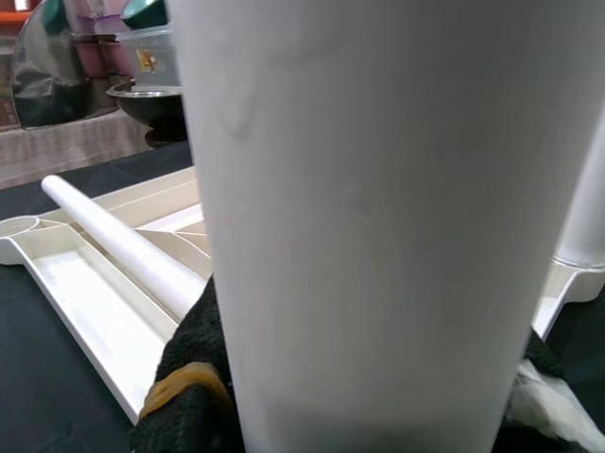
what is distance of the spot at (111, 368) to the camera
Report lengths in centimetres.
24.7 cm

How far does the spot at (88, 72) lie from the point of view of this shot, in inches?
43.2 in

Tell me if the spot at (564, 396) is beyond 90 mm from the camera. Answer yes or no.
No

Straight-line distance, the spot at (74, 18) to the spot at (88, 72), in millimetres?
138 mm

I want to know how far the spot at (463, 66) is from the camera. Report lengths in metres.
0.043 m

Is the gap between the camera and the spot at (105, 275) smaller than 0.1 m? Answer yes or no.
No

